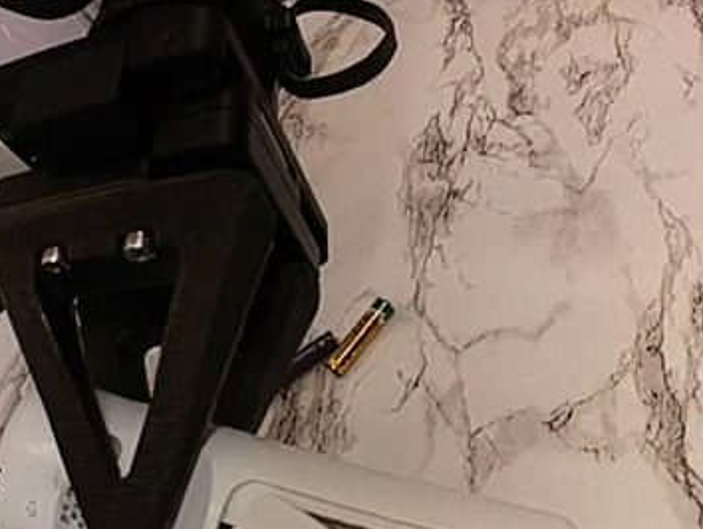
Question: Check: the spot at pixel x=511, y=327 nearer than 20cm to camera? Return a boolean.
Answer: False

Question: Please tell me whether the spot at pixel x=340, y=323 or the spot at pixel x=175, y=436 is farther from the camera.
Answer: That's the spot at pixel x=340, y=323.

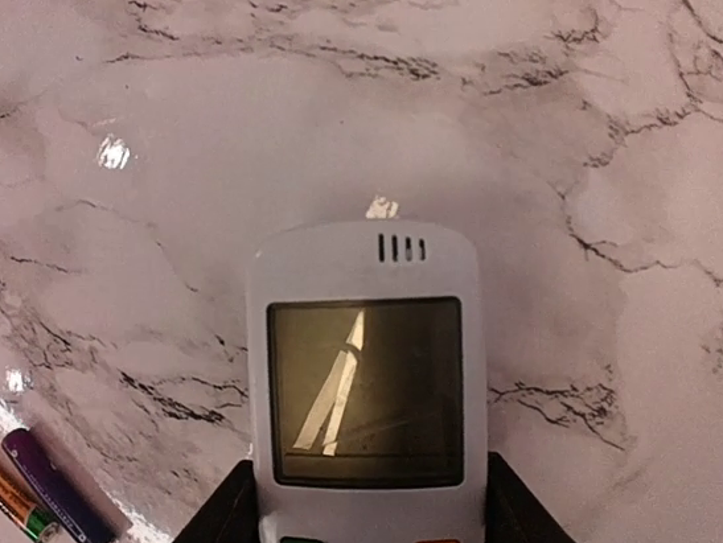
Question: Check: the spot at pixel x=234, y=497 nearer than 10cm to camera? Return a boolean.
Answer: True

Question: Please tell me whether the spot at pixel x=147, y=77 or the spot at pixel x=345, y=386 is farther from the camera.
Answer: That's the spot at pixel x=147, y=77.

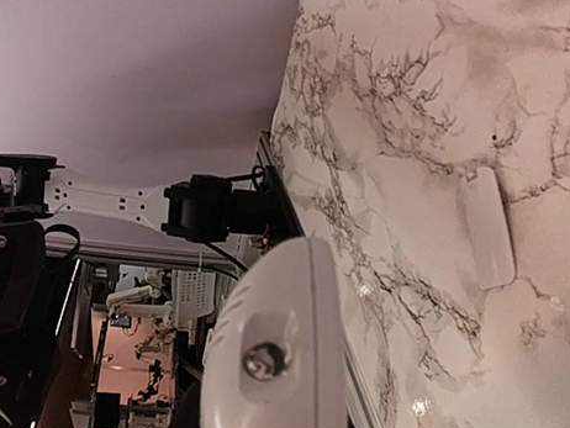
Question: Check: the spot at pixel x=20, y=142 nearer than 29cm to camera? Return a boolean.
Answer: False

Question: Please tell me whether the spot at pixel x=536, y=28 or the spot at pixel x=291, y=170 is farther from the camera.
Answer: That's the spot at pixel x=291, y=170.

